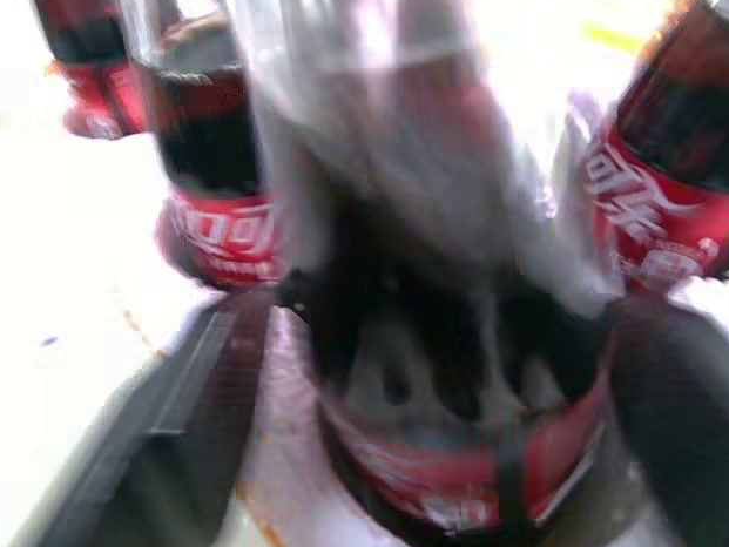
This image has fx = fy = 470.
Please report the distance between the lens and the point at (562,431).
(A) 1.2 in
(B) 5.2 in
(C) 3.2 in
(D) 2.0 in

(C) 3.2 in

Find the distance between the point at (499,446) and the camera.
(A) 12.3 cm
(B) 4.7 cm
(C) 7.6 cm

(C) 7.6 cm

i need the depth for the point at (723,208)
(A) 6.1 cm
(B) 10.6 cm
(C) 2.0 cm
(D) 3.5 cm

(B) 10.6 cm

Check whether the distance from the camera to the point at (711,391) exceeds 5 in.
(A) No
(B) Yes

(A) No

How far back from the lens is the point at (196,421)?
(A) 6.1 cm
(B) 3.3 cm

(A) 6.1 cm

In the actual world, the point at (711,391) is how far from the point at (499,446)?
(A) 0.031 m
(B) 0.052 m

(A) 0.031 m

